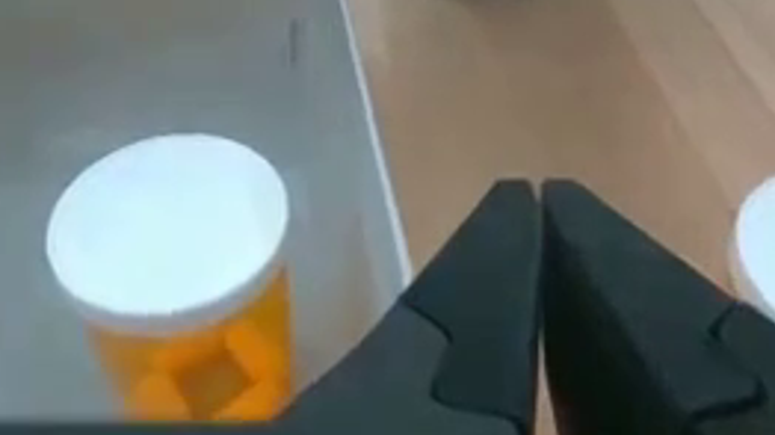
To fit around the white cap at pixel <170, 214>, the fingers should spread five centimetres.
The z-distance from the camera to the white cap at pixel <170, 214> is nineteen centimetres.
